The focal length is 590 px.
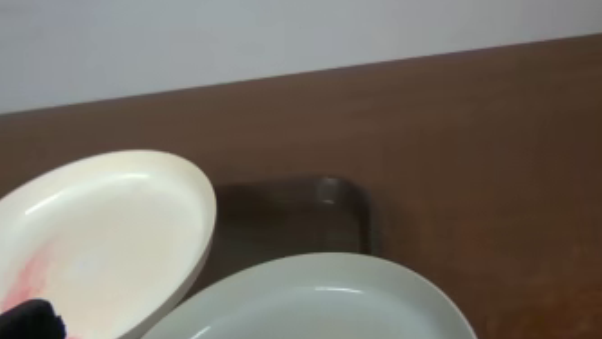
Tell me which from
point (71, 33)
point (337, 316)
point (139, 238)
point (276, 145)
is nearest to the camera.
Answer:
point (337, 316)

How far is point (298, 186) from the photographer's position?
43.3 centimetres

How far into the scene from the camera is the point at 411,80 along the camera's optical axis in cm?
57.1

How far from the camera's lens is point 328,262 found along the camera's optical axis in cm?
32.4

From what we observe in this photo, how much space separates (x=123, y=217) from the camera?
432 mm

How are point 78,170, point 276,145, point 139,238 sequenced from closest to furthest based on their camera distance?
point 139,238
point 78,170
point 276,145

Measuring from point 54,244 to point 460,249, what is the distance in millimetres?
275

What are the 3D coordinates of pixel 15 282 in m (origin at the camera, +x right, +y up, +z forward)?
(-0.185, -0.072, 0.400)

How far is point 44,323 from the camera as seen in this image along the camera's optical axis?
95 mm

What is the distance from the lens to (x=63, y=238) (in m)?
0.425

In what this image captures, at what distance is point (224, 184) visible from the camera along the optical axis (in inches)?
17.90

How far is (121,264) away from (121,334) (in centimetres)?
6.5

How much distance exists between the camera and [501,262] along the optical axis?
344 millimetres

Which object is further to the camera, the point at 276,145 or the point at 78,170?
the point at 276,145

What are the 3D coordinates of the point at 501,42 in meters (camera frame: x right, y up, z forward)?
(0.214, 0.135, 0.601)

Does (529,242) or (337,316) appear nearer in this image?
(337,316)

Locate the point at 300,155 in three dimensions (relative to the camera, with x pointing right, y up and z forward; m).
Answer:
(0.000, 0.012, 0.490)

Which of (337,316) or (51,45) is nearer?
(337,316)

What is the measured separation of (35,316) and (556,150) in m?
0.409

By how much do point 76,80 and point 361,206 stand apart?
1.344 feet

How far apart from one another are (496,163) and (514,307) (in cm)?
14.3

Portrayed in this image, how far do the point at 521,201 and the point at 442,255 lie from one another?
73 mm

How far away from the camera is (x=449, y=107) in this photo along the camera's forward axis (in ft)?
1.678
